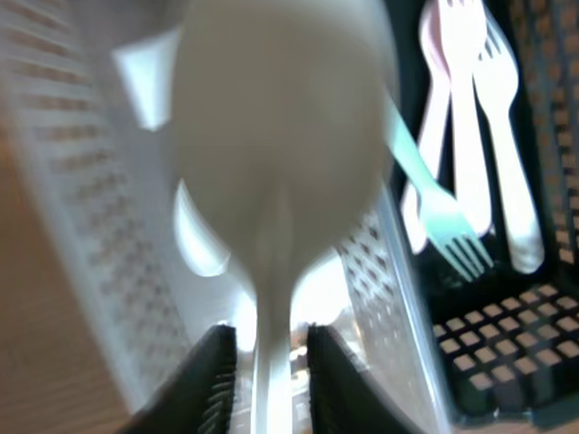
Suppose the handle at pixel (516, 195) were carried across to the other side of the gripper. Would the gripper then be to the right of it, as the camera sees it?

Yes.

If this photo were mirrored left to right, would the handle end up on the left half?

Yes.

